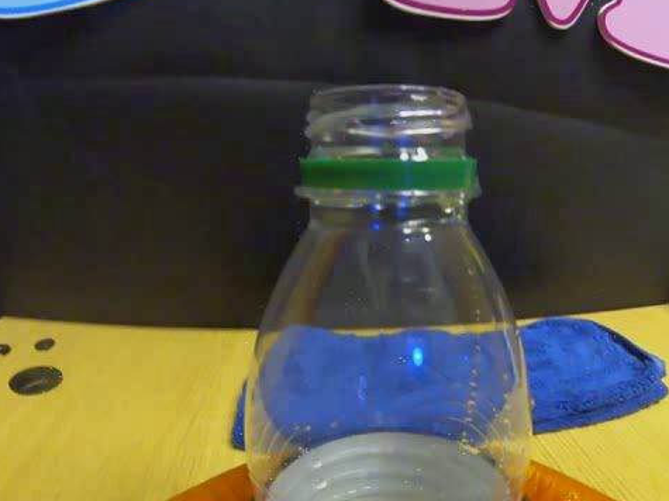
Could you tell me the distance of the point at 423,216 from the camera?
0.07 meters

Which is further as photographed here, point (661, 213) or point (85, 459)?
point (661, 213)

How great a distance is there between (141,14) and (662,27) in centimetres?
47.9

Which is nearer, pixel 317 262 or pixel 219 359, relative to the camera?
pixel 317 262

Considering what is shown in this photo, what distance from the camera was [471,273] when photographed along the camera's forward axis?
0.08m

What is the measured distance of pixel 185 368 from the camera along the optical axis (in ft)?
1.23

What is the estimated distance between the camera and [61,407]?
0.30 meters

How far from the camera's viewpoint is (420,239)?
0.249ft

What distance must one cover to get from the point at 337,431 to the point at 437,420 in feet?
0.06

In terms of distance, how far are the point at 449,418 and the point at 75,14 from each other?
401mm

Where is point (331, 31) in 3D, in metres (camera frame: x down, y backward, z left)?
(-0.191, -0.310, 0.006)

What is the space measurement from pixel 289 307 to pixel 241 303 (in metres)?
0.35

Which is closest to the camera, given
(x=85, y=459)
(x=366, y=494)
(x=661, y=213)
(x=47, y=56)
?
(x=366, y=494)

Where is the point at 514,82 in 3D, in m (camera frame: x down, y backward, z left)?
(-0.165, -0.339, -0.151)

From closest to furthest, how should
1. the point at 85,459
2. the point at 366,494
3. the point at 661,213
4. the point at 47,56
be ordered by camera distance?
1. the point at 366,494
2. the point at 85,459
3. the point at 47,56
4. the point at 661,213

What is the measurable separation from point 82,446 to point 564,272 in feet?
1.59

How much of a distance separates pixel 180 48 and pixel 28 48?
147 mm

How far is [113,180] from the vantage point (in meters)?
0.35

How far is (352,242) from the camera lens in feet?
0.25

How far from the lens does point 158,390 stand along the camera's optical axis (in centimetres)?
33.8

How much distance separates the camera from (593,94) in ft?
1.14

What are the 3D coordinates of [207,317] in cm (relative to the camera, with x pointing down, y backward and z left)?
(7.4, -42.6, 12.5)

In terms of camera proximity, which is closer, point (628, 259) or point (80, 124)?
point (80, 124)
